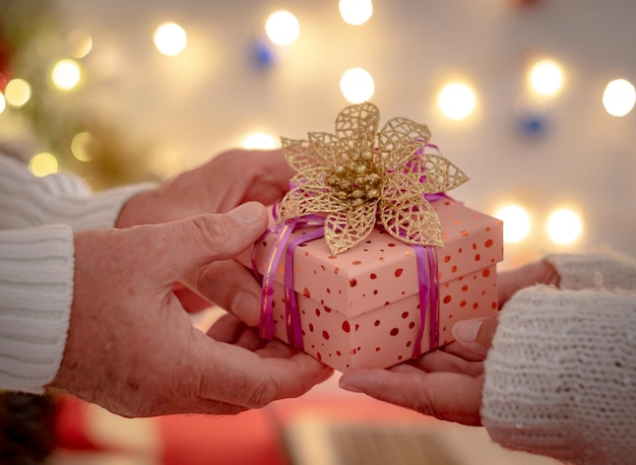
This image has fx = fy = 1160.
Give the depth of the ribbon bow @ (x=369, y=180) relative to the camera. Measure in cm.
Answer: 73.6 centimeters.
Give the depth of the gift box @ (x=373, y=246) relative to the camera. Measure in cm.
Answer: 71.5 centimeters.
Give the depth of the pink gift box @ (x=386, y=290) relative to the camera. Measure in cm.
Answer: 69.7 centimeters.
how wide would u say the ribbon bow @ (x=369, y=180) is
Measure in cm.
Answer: 11.5 centimeters.
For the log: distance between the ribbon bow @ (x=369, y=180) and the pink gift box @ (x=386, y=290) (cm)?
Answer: 7.9 centimeters.
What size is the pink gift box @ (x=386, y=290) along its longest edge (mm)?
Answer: 149 millimeters.
